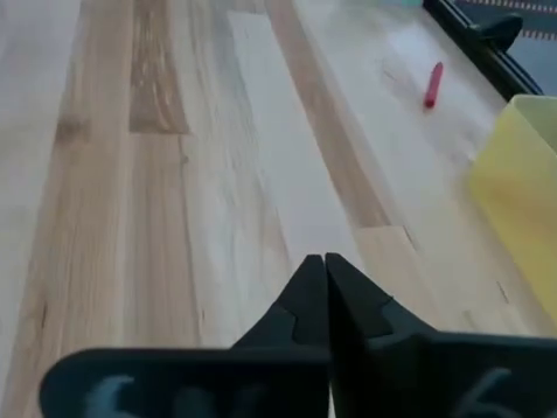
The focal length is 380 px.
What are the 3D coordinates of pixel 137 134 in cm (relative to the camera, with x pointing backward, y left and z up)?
(-25.2, 9.4, 4.9)

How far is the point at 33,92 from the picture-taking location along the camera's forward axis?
0.840 ft

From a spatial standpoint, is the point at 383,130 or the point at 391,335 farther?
the point at 383,130

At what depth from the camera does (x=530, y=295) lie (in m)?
0.24

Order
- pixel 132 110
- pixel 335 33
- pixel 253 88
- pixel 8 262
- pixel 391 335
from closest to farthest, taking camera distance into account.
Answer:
pixel 391 335, pixel 8 262, pixel 132 110, pixel 253 88, pixel 335 33

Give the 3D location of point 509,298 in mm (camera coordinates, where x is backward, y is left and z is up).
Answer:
(-232, -142, -55)

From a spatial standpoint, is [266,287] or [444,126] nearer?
[266,287]

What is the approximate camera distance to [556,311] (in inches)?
8.86

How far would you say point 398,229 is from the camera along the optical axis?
0.815ft

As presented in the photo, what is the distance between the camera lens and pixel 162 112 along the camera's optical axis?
10.66 inches

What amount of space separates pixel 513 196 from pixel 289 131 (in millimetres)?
159

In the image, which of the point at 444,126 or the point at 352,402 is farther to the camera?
the point at 444,126

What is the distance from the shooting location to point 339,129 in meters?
0.30

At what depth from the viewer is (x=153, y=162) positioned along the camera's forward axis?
9.47 inches

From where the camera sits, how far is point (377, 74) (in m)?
0.37

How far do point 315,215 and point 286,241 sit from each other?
29mm

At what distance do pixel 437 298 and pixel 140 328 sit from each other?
16.4cm

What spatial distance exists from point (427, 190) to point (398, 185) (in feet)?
0.07

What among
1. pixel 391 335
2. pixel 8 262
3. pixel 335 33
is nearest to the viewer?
pixel 391 335

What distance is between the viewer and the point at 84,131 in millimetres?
244

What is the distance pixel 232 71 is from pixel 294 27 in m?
0.11

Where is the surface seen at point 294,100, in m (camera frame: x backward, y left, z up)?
(-0.311, -0.013, 0.088)

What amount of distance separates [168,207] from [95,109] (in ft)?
0.32
